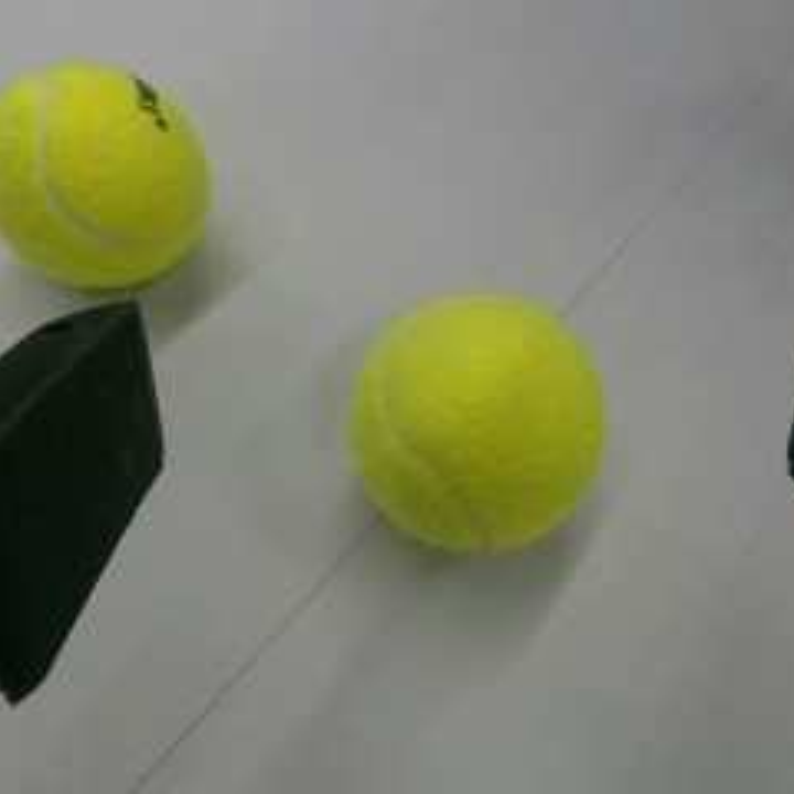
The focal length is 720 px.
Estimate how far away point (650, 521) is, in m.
0.217
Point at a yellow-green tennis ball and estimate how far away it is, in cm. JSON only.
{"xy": [90, 173], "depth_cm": 19.5}
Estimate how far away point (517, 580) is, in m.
0.202
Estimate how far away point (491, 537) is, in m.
0.172
